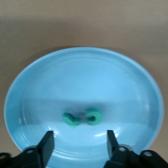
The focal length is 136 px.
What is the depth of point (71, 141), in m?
0.213
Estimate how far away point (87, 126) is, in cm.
20.3
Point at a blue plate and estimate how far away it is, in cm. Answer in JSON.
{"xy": [81, 70], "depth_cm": 16.5}
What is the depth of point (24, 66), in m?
0.163
